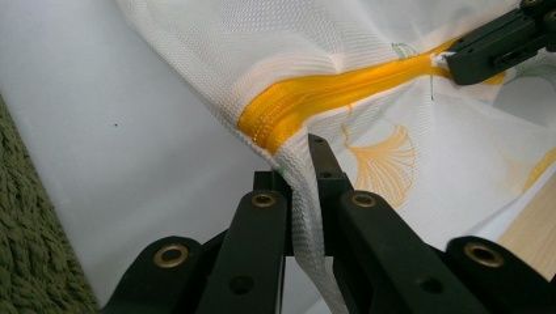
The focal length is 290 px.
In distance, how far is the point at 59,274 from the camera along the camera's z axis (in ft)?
0.342

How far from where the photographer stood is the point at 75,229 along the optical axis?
128mm

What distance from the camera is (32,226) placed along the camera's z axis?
0.100 metres

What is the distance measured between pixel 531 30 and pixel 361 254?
167 millimetres

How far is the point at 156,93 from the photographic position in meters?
0.161

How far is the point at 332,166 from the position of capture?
8.5 centimetres

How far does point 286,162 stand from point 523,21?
0.520ft

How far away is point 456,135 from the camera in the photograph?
0.585 feet

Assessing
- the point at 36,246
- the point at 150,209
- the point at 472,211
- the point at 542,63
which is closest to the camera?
the point at 36,246

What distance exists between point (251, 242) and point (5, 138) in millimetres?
125

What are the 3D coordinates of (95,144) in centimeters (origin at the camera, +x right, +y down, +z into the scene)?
(-9.3, -0.7, 14.4)

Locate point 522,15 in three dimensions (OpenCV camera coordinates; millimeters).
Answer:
(130, -76, 151)

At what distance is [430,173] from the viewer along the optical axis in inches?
6.49

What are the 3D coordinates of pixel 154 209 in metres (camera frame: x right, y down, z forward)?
(-0.060, 0.025, 0.137)

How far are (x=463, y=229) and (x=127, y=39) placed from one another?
22.7cm

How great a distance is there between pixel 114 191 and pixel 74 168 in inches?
0.93

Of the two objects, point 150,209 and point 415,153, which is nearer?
point 150,209

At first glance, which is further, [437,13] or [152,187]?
[437,13]

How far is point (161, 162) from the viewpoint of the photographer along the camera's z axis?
14.7 centimetres

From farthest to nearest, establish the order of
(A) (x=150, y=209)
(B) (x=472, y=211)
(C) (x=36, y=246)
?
(B) (x=472, y=211) > (A) (x=150, y=209) > (C) (x=36, y=246)

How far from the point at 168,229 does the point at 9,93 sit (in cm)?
11.1

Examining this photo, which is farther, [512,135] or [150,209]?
[512,135]

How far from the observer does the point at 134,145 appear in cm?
14.7
